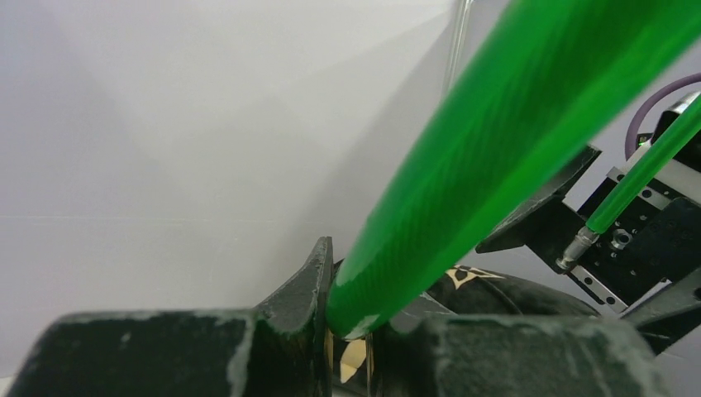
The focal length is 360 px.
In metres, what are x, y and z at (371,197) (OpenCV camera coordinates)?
(0.042, -0.007, 0.979)

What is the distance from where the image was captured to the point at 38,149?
0.52 metres

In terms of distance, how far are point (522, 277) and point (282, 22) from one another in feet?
2.67

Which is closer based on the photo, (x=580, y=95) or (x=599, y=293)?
(x=580, y=95)

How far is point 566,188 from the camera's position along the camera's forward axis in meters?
0.28

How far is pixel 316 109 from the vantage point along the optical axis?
82.0 cm

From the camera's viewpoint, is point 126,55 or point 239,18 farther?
point 239,18

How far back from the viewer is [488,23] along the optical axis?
1.02 metres

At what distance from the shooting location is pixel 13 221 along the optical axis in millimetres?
516

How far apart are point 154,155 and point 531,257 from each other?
2.816 feet

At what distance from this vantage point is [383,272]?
66 mm

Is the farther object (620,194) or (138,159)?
(138,159)

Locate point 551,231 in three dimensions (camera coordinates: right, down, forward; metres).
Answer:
(0.165, 0.027, 0.300)

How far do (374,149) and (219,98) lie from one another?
42.2cm

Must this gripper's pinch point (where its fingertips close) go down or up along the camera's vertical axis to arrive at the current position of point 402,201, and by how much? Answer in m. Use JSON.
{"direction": "up", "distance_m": 0.018}

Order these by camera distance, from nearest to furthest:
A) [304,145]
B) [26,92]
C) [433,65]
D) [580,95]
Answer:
[580,95], [26,92], [304,145], [433,65]

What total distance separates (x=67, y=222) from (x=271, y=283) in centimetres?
40.3

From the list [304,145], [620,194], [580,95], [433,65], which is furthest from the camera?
[433,65]

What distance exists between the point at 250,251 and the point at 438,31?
0.81 meters

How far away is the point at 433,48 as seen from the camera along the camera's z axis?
3.390 ft

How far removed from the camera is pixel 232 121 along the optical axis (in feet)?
2.31

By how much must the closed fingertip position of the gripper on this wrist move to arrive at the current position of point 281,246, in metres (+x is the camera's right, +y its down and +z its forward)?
(-0.170, 0.088, 0.674)

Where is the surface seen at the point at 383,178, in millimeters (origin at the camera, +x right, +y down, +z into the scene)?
(75, -60, 995)

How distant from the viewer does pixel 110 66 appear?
1.841ft

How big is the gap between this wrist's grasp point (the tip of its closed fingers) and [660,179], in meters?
0.25

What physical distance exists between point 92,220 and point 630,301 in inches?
28.02

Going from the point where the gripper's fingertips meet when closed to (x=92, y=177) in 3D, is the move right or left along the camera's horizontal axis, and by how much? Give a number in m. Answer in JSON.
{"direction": "left", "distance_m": 0.422}
